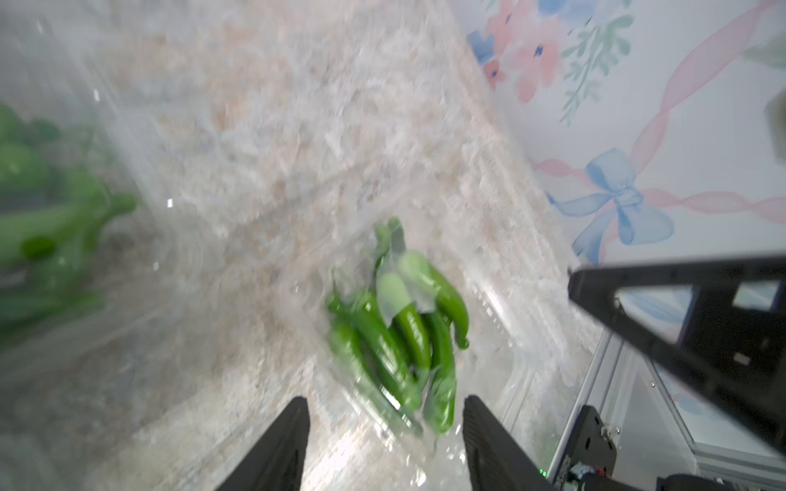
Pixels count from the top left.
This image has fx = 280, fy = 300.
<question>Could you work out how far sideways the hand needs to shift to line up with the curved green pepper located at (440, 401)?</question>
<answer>right: 0.04 meters</answer>
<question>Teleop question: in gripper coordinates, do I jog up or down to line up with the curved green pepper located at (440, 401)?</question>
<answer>down</answer>
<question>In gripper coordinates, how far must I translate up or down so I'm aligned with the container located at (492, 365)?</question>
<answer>down: 0.13 meters</answer>
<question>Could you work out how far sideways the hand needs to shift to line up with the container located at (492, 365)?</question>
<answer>right: 0.11 meters</answer>
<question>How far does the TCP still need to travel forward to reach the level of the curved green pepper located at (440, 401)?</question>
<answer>approx. 0.06 meters</answer>
